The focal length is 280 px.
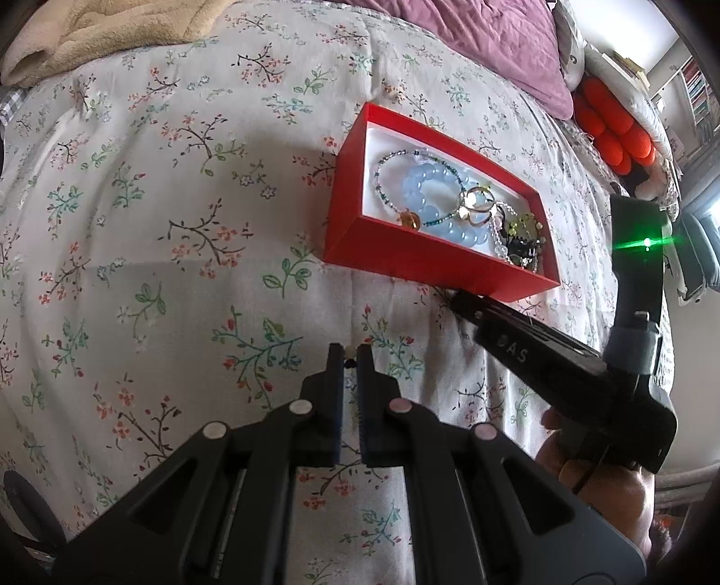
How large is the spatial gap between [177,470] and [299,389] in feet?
0.302

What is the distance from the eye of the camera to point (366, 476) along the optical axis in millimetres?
132

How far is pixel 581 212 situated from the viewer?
1.116ft

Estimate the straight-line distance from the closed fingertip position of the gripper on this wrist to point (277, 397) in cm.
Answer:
4.4

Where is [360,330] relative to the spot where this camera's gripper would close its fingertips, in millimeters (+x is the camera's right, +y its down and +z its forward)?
(7, -7, 33)

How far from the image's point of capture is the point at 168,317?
128 millimetres

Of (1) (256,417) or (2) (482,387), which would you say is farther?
(2) (482,387)

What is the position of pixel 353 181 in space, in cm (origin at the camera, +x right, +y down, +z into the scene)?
(0.3, -5.4, 14.0)

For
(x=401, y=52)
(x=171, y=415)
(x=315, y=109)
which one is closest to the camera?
(x=171, y=415)

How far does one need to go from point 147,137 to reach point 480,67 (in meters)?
0.510

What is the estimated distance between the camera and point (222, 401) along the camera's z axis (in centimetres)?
12.3

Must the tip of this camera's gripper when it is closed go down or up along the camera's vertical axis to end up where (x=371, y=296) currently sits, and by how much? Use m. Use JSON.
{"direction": "up", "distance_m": 0.027}

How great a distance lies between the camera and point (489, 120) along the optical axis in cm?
29.0

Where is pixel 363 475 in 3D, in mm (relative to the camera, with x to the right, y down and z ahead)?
(9, 110, 131)

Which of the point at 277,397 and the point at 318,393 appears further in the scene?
the point at 277,397

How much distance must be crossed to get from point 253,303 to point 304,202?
0.248ft

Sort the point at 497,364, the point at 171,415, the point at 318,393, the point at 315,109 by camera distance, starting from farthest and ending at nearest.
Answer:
the point at 315,109 → the point at 497,364 → the point at 171,415 → the point at 318,393

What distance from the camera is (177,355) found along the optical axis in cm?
12.4

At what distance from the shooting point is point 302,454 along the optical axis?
0.067 m

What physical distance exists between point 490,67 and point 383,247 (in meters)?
0.594

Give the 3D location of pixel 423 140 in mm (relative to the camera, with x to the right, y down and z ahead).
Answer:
(53, -102, 174)

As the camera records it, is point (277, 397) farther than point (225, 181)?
No

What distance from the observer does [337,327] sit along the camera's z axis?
0.518 feet

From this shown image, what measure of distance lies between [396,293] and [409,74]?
255 mm

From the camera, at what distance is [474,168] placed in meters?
0.190

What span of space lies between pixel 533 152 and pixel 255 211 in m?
0.405

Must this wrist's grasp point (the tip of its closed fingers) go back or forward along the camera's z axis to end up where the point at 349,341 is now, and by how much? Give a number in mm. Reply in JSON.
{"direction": "forward", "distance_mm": 28}
